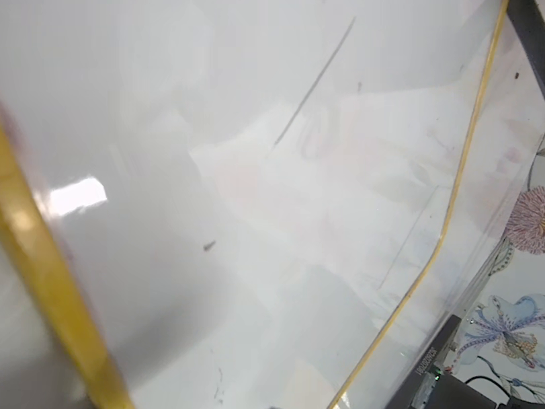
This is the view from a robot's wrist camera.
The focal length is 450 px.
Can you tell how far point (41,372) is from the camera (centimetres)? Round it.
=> 7 centimetres
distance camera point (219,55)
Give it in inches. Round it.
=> 3 inches
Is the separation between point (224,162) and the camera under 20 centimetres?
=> Yes
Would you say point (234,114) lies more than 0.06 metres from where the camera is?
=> Yes
